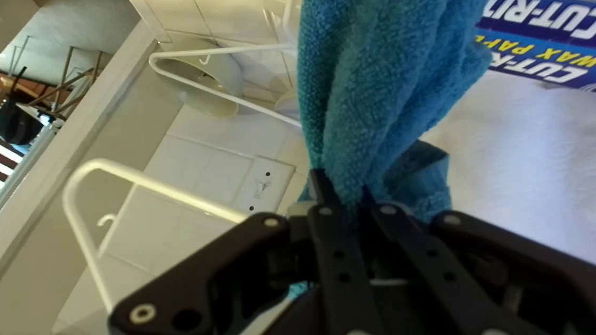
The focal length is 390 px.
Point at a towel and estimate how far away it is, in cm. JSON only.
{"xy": [376, 64], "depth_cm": 13.6}
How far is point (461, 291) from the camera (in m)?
0.083
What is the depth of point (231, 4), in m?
0.492
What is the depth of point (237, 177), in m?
0.612
